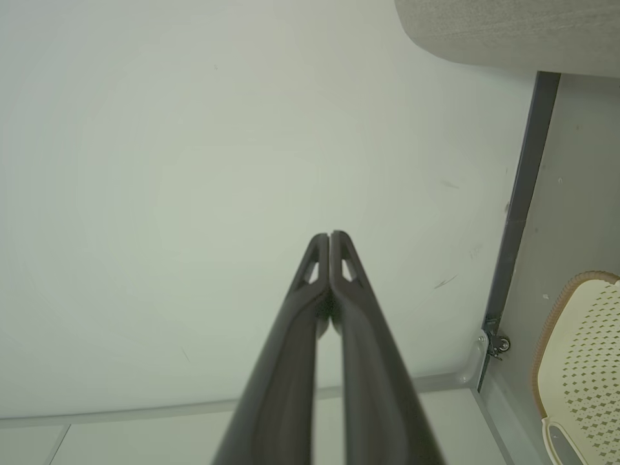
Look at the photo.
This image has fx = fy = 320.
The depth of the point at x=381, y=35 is forty-seven centimetres.
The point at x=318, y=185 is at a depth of fifty-seven centimetres.
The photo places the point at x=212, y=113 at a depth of fifty centimetres.
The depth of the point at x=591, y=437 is forty-one centimetres.
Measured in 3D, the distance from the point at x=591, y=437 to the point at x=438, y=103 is fifty-five centimetres.
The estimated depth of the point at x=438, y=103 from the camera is fifty-four centimetres.
